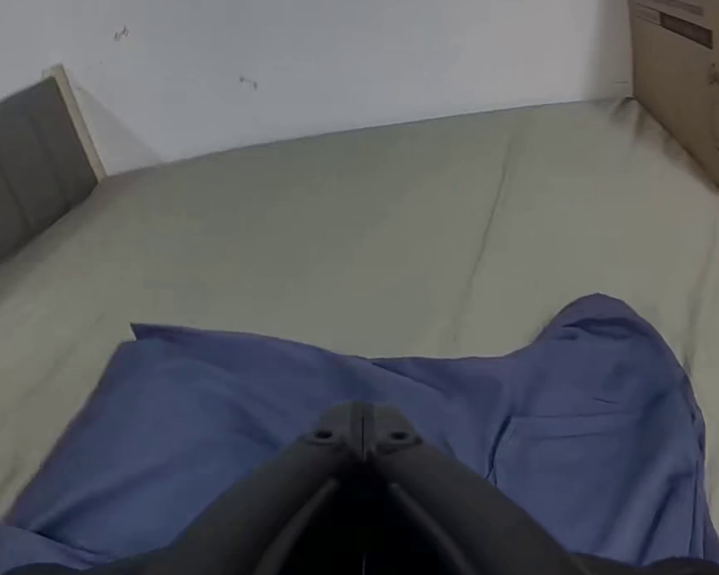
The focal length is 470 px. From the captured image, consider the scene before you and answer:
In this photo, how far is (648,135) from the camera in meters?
0.739

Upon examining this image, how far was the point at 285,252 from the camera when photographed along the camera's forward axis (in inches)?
26.66

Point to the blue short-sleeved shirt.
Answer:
[422,426]

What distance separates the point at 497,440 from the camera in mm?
365

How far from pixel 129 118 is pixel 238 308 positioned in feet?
3.058

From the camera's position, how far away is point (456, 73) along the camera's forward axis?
38.47 inches

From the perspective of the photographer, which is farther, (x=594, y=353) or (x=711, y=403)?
(x=594, y=353)

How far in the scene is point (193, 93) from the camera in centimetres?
111.1

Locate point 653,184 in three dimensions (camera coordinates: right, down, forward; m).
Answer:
(0.446, -0.141, 0.609)

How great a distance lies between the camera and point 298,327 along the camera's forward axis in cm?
53.6

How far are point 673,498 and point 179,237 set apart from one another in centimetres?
80.5

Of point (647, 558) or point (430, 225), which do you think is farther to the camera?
point (430, 225)

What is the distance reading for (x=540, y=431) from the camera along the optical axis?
1.182 ft

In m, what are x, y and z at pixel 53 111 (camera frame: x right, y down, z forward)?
(-0.881, -0.468, 1.087)

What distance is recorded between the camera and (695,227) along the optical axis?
509 millimetres

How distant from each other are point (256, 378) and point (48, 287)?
1.839ft

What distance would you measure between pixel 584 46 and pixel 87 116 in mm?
1382

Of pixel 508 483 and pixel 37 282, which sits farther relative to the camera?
pixel 37 282
